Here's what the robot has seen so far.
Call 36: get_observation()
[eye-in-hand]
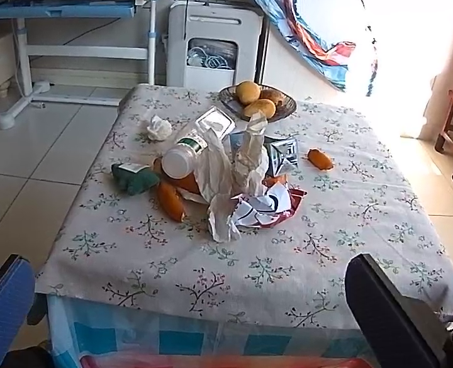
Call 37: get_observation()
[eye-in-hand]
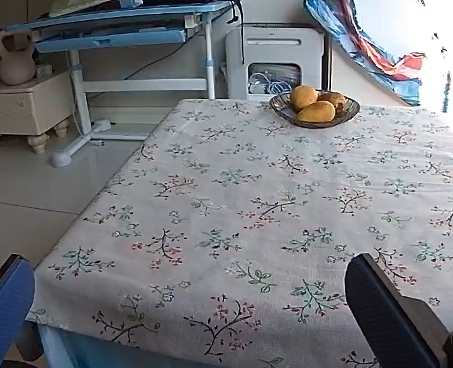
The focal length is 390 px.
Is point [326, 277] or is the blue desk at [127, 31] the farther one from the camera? blue desk at [127, 31]
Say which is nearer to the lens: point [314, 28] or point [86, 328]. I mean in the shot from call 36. point [86, 328]
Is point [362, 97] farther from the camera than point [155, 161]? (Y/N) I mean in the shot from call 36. Y.
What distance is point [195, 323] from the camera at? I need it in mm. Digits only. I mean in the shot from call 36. 419
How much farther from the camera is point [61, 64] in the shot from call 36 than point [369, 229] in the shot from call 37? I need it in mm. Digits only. 1304
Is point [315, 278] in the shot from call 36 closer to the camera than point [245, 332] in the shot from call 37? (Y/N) N.
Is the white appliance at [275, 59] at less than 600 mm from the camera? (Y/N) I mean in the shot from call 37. N.
